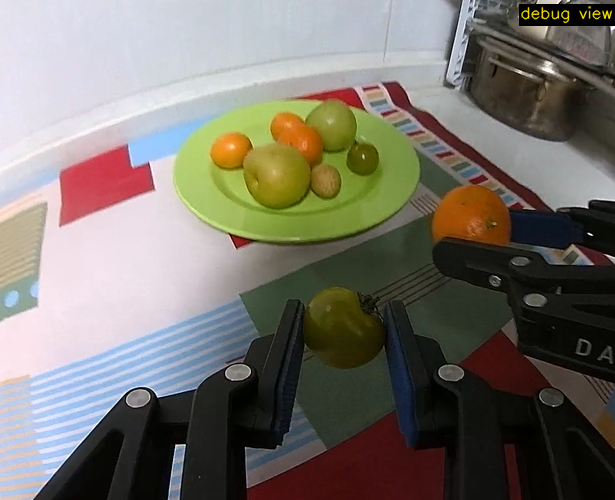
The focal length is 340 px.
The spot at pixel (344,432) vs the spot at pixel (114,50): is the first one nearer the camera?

yep

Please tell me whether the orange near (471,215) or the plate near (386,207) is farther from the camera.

The plate sits farther back.

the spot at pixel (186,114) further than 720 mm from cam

nope

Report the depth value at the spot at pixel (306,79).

Maybe 376 mm.

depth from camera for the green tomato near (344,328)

The camera is 108 mm from the green tomato near (344,328).

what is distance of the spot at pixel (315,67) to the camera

Estimated at 380 mm.

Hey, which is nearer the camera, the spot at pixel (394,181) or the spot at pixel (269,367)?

The spot at pixel (269,367) is in front.

